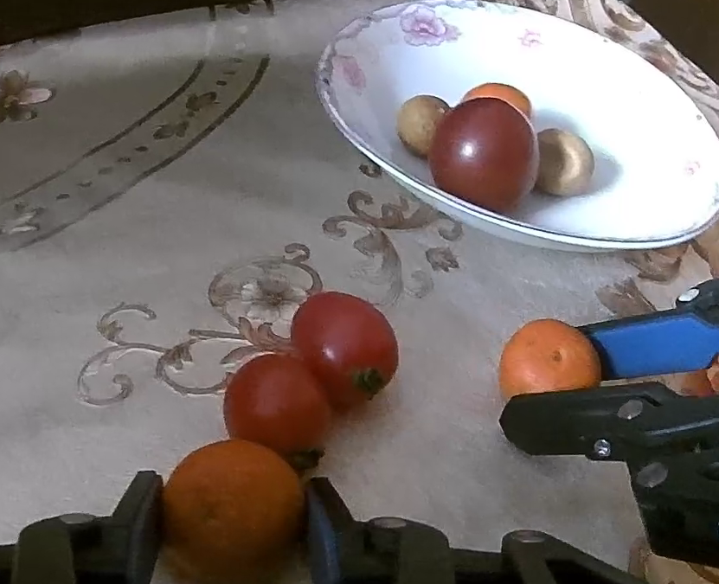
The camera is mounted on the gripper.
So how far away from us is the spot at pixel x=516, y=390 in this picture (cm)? 17.5 cm
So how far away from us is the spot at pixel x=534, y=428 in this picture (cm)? 16.1 cm
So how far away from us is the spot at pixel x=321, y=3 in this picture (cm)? 31.6 cm
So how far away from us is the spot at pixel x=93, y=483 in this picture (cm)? 14.9 cm
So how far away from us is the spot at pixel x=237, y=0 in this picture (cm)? 30.7 cm
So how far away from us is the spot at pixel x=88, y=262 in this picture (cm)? 20.0 cm
